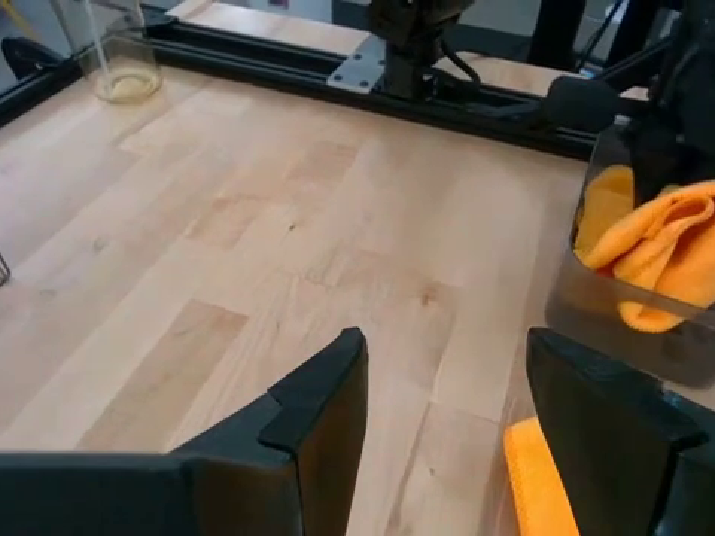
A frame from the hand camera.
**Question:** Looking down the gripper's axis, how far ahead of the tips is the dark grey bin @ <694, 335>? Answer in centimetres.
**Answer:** 16.1cm from the fingertips.

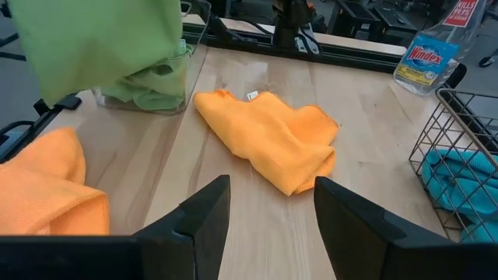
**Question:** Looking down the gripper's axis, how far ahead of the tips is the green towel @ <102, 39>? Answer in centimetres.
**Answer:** 19.1cm from the fingertips.

